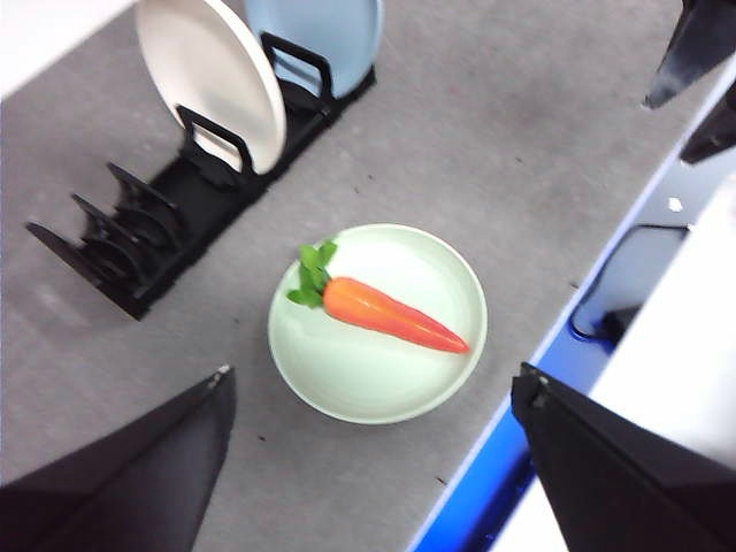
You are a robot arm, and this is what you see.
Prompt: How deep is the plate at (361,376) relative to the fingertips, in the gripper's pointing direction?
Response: 0.301 m

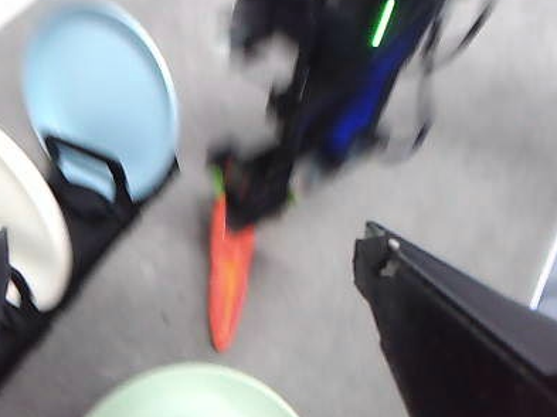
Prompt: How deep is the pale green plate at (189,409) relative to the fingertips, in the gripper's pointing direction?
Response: 0.265 m

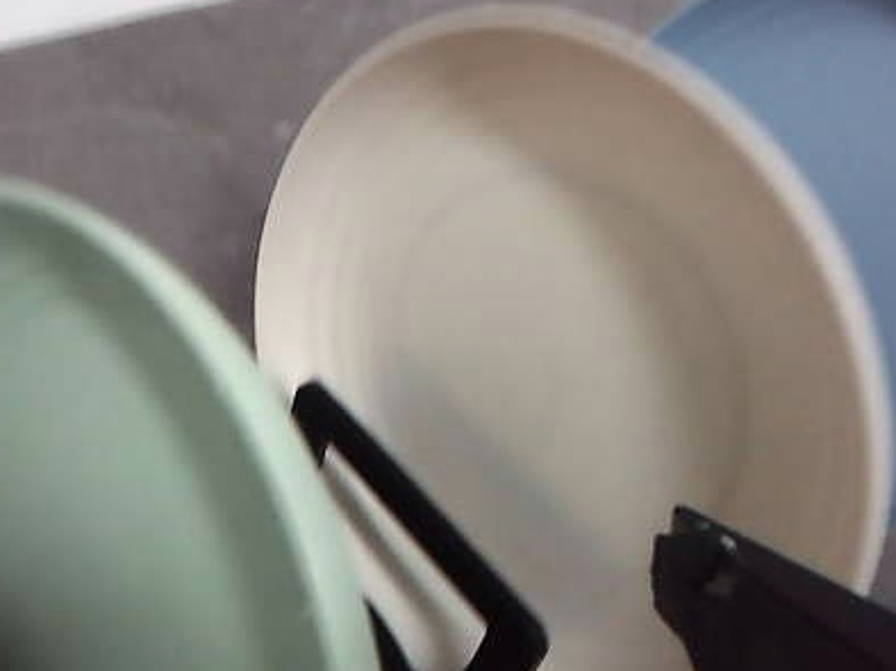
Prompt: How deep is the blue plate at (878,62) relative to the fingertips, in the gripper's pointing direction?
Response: 0.259 m

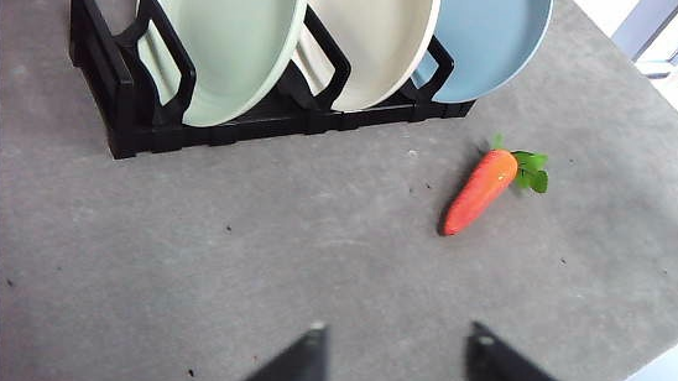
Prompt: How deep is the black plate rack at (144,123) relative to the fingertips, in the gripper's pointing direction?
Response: 0.329 m

